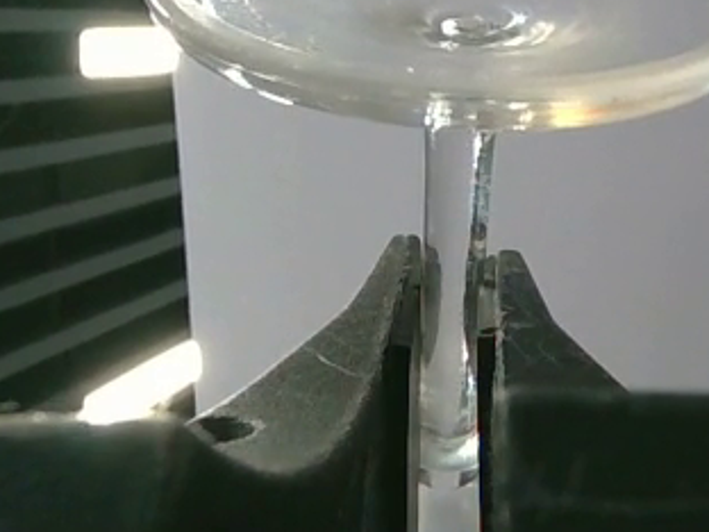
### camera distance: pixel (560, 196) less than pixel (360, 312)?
no

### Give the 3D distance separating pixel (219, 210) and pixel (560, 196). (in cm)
about 26.0 cm

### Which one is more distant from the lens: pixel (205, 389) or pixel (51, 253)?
pixel (51, 253)

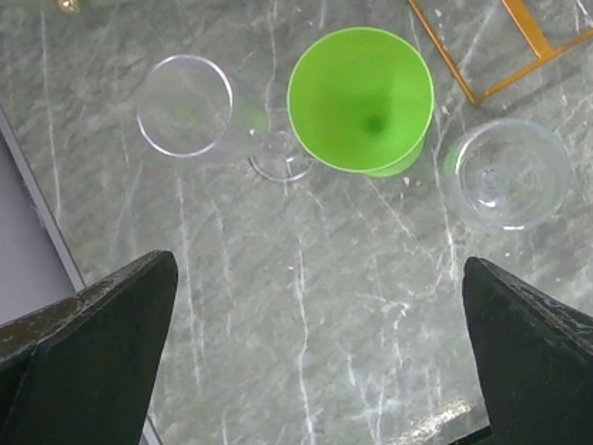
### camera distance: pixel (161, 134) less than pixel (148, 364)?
no

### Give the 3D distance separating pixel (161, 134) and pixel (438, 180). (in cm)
about 25.4 cm

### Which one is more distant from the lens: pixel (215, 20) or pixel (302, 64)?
pixel (215, 20)

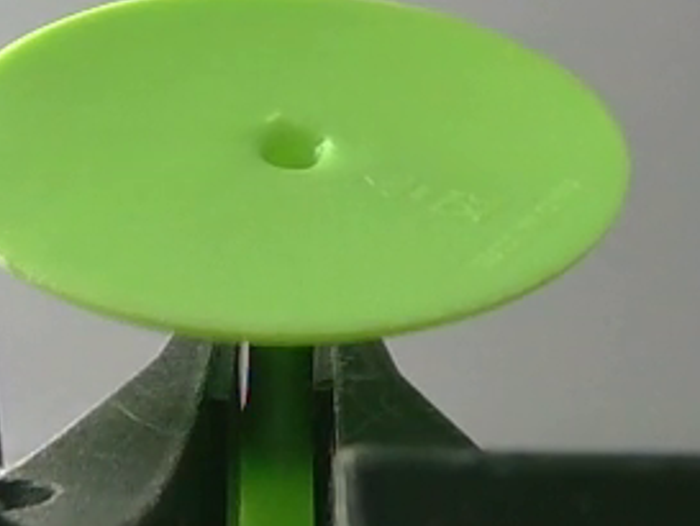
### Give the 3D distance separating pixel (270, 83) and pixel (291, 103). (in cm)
about 0.5 cm

